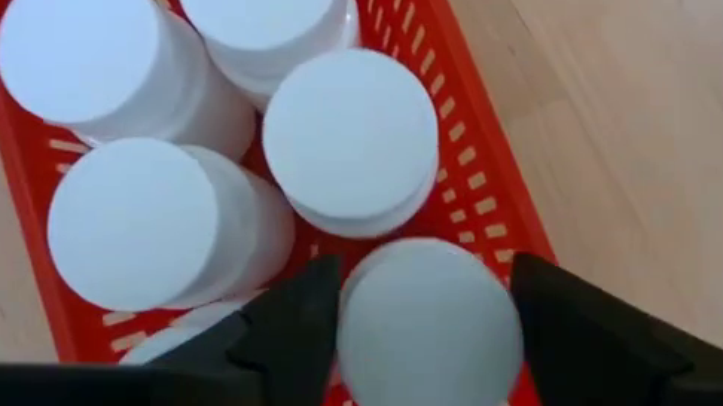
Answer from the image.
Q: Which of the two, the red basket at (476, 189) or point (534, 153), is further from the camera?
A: point (534, 153)
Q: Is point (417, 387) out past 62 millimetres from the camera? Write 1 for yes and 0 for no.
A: 1
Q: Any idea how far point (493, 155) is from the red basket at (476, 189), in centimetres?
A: 1.6 centimetres
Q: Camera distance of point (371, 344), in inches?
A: 3.8 inches
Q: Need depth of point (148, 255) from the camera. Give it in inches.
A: 4.0 inches
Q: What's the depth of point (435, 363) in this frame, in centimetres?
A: 9.6 centimetres
